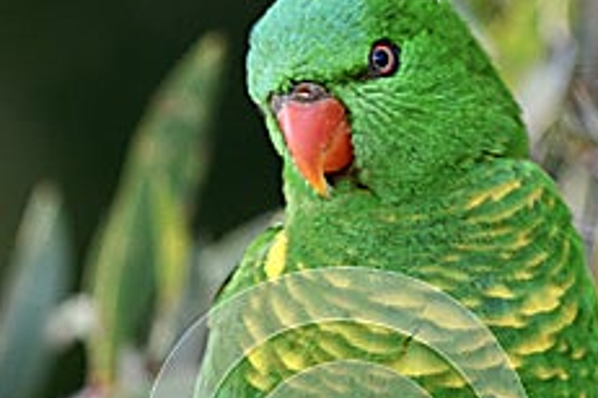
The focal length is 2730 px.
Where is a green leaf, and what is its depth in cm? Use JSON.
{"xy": [154, 208], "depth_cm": 63.9}
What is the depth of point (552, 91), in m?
0.610
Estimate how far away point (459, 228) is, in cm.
52.6
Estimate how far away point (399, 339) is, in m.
0.511
